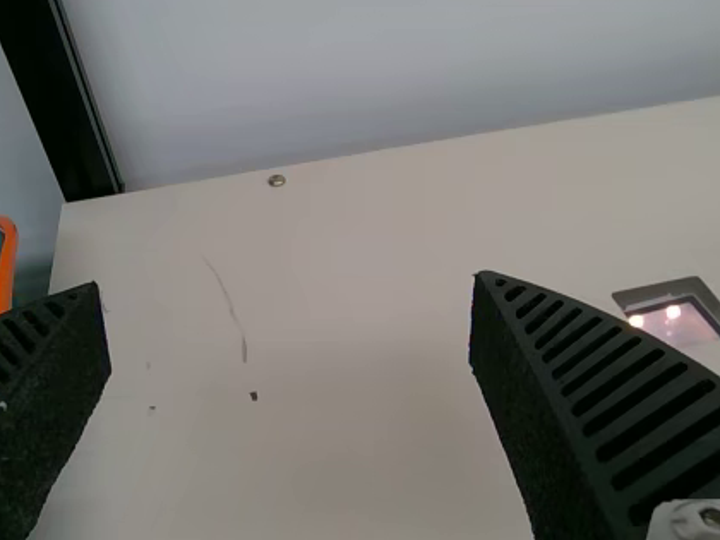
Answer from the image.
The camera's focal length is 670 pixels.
the spot at x=225, y=155 depth from viewpoint (m): 0.539
sensor-to-spot at x=648, y=201 distance (m): 0.471
the spot at x=606, y=19 camera range (m): 0.535
the spot at x=681, y=21 distance from the spot at x=606, y=19 (m): 0.067
estimated depth of the spot at x=681, y=21 (m): 0.548
the spot at x=369, y=156 distance to camera (m): 0.514
larger camera distance the spot at x=172, y=163 or the spot at x=12, y=237: spot at x=172, y=163
